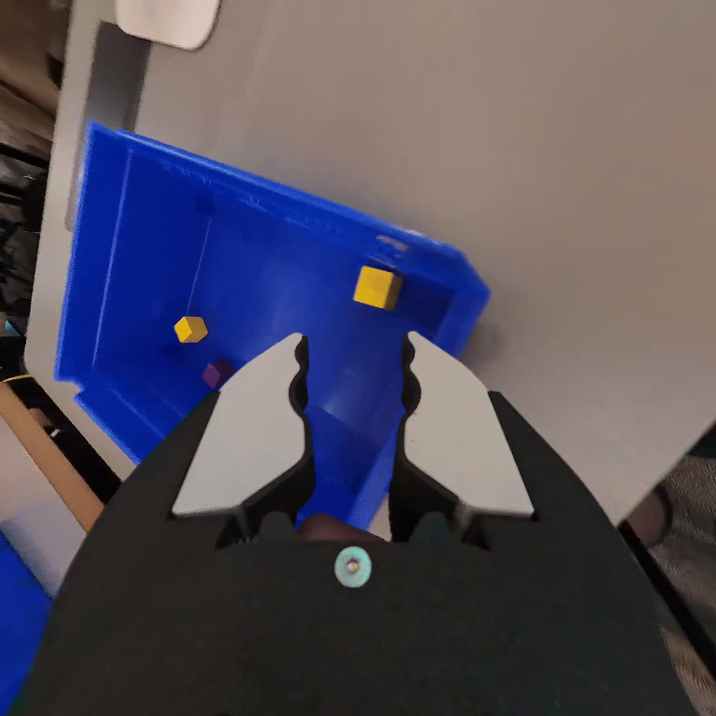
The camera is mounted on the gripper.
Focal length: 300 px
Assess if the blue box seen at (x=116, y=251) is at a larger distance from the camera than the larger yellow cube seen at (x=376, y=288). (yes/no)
yes

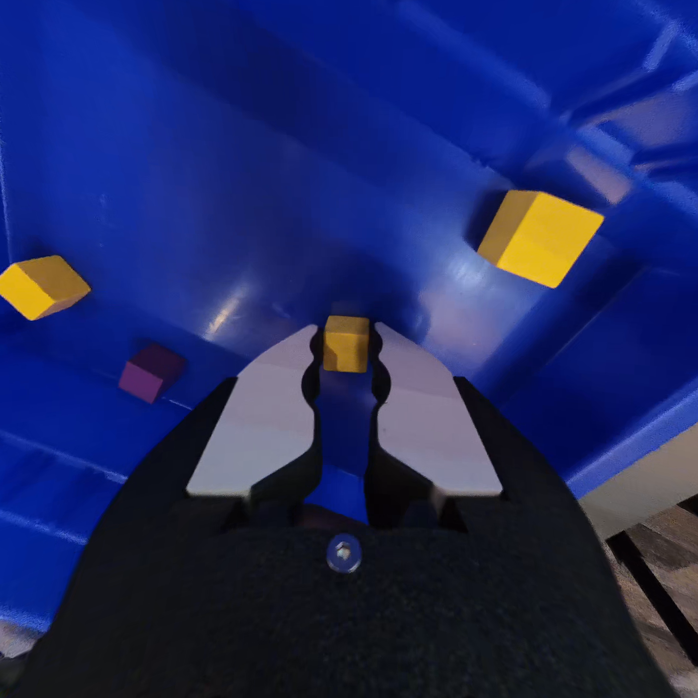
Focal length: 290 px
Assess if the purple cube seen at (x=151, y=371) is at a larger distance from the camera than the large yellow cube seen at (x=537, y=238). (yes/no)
yes

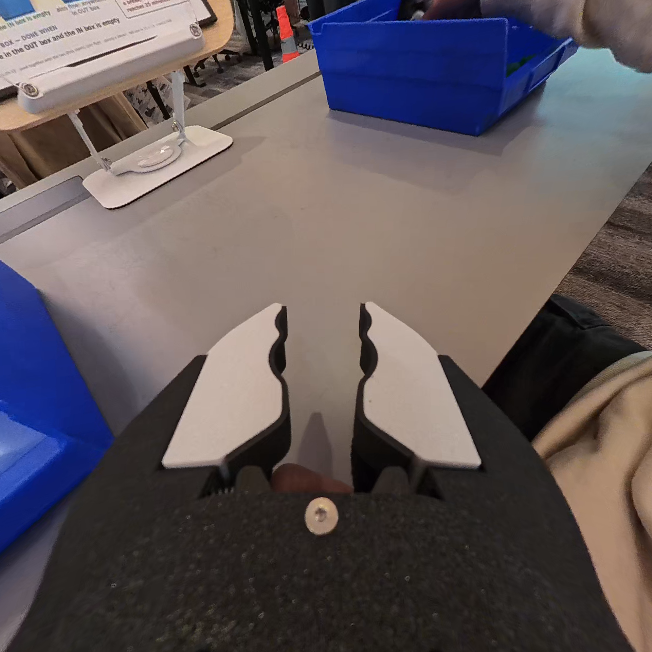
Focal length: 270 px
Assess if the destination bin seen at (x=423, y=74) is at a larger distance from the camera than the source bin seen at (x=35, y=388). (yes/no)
yes

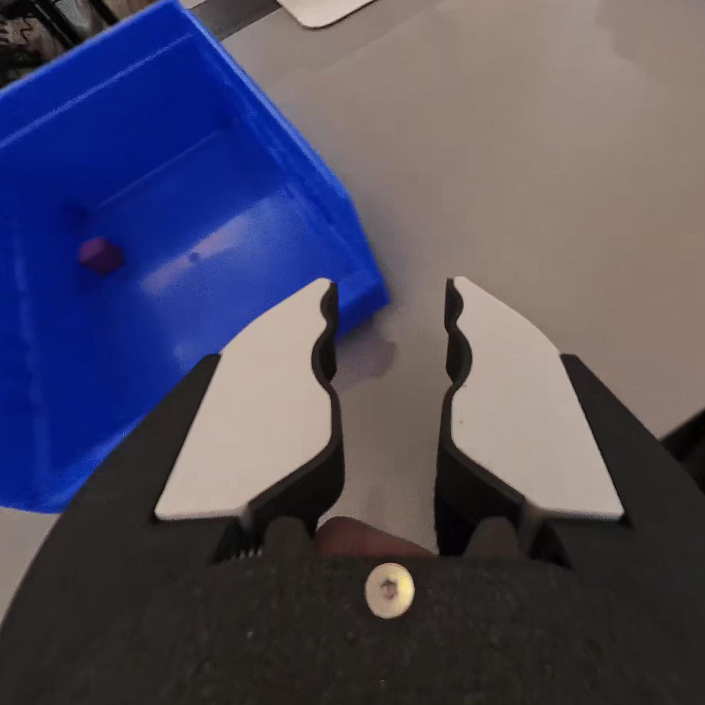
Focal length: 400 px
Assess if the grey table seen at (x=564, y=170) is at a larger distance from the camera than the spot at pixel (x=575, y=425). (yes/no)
yes

